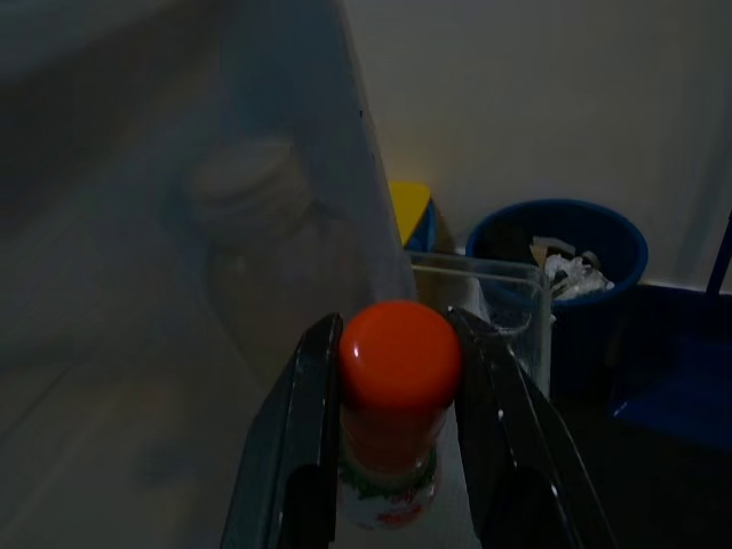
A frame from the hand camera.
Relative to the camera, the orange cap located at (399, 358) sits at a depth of 0.087 m.
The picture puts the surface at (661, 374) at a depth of 0.846 m.
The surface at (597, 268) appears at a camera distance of 0.856 m.
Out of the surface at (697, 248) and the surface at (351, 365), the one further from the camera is the surface at (697, 248).
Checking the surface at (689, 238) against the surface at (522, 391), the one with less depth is the surface at (522, 391).
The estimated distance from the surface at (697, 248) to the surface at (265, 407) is 0.940 m.
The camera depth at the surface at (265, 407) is 0.077 m.
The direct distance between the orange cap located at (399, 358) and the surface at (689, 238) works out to 0.904 m.
